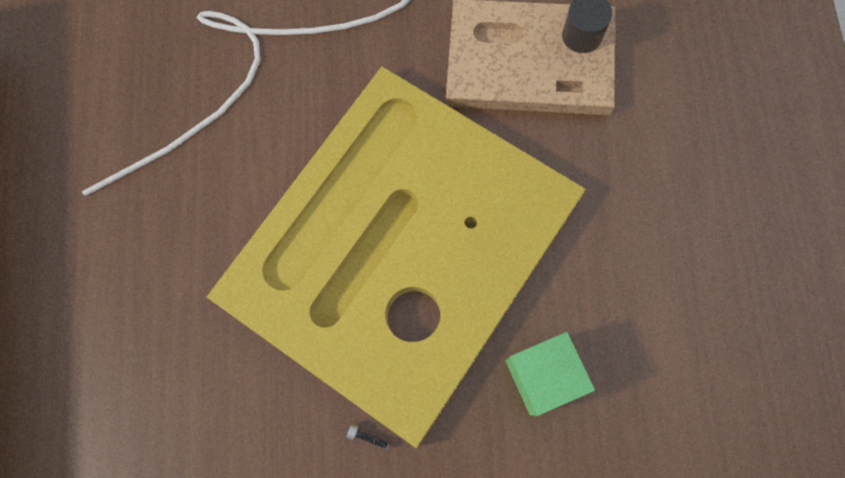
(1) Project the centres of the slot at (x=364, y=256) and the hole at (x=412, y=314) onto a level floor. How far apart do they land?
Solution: 4 centimeters
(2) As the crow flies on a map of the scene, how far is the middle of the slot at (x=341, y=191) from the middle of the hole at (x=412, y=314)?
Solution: 7 centimeters
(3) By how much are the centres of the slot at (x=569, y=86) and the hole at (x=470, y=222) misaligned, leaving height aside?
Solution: 9 centimeters
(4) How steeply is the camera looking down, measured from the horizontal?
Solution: 75°
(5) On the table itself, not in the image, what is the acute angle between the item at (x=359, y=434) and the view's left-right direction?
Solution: 21°
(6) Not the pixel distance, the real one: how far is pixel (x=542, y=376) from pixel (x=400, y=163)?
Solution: 13 centimeters
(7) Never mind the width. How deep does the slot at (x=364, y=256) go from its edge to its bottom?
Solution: 1 centimeter
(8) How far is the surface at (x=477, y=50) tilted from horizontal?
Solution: 0°
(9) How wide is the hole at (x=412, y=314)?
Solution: 3 centimeters
